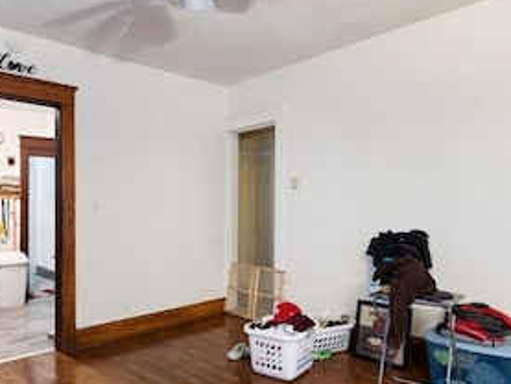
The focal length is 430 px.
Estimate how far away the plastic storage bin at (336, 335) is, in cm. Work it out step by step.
Edge pixels: (314, 337), (351, 337)
Real size ≈ 30.5 cm
Size in pixels = 351 - 314 = 37 px
Distance = focal length · real size / size in pixels = 430 · 30.5 / 37 = 354.5 cm
